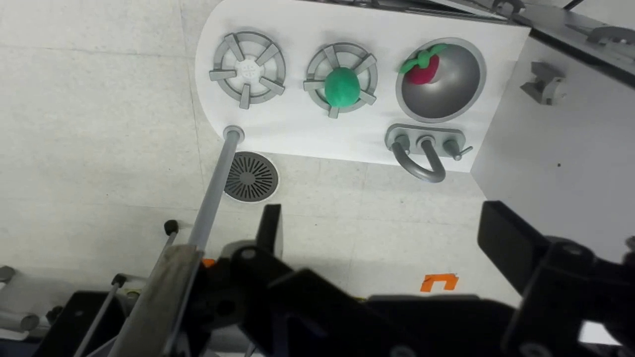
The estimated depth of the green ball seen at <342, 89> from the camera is 62.8 cm.
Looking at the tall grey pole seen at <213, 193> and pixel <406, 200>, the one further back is pixel <406, 200>.
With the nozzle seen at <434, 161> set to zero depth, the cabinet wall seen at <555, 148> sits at -13.0 cm.
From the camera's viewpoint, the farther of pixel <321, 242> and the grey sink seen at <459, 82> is pixel <321, 242>.
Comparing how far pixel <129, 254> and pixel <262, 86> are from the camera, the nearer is pixel <262, 86>.
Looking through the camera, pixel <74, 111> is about 125.0 cm away.
